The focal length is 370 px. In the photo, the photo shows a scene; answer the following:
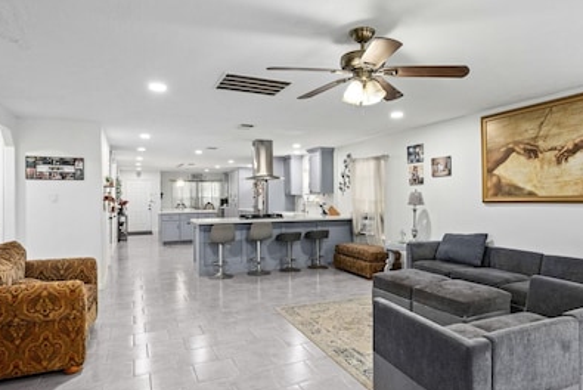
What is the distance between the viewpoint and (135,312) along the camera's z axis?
470cm

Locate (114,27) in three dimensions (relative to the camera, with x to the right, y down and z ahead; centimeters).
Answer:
(-119, -113, 259)

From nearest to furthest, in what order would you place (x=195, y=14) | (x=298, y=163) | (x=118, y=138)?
(x=195, y=14), (x=118, y=138), (x=298, y=163)

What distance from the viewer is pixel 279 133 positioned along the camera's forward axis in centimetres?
680

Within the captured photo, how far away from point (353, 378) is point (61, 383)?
223cm

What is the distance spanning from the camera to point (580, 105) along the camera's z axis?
12.7 feet

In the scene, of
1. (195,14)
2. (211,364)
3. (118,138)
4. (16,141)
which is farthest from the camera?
(118,138)

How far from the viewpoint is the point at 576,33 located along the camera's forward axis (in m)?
2.61

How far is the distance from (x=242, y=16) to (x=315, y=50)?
2.37 ft

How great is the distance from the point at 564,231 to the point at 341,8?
367 cm

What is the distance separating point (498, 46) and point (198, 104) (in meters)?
3.25

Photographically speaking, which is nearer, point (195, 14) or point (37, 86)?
point (195, 14)

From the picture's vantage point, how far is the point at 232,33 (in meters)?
2.65

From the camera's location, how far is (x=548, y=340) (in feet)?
5.87

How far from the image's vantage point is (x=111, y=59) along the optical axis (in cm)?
318

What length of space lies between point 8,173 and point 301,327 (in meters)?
4.42

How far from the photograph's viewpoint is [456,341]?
170 cm

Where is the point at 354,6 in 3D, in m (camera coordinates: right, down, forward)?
(0.39, -1.14, 2.24)

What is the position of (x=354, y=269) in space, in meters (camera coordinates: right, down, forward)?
(1.17, 1.35, 6.71)

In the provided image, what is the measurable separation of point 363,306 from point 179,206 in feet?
38.2

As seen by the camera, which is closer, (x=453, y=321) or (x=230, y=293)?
(x=453, y=321)

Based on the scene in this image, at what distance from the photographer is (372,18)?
2.38m

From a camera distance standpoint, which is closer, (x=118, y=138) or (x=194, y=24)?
(x=194, y=24)
